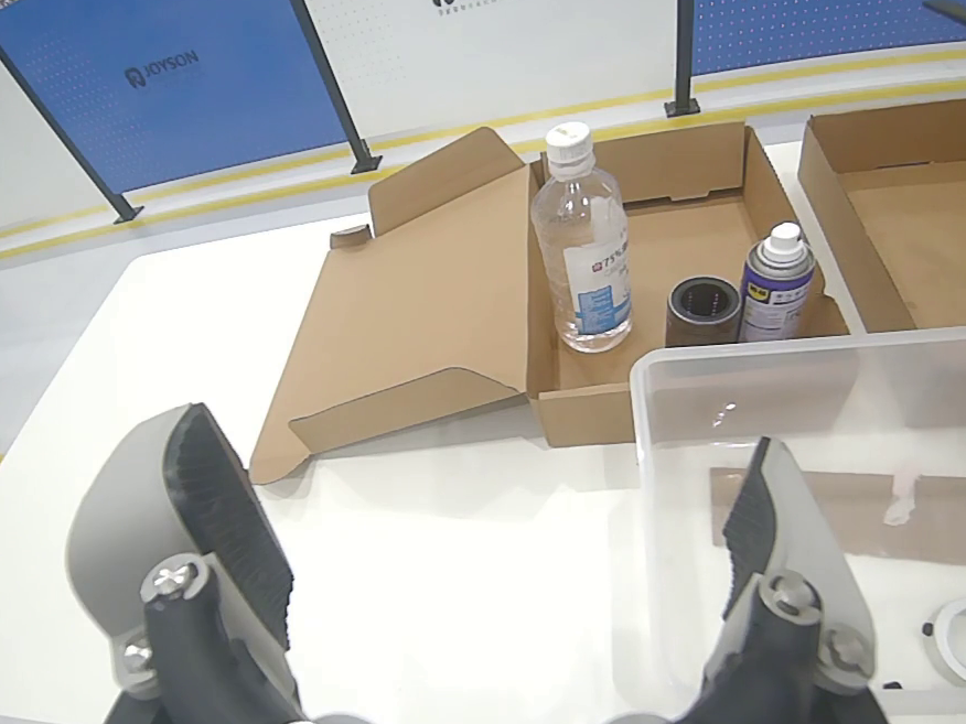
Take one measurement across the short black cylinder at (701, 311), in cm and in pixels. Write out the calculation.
True size ≈ 5.0 cm
Edge pixels: (667, 311), (741, 311)
Size in the image = 741 - 667 = 74 px
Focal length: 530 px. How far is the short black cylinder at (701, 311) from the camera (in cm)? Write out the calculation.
Depth = focal length × true size / size in the image = 530 × 5.0 / 74 = 35.8 cm
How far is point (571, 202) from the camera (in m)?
0.354
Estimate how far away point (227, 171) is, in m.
2.776
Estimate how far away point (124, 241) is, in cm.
275.8
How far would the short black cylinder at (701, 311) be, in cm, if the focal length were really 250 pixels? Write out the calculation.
Depth = focal length × true size / size in the image = 250 × 5.0 / 74 = 16.9 cm
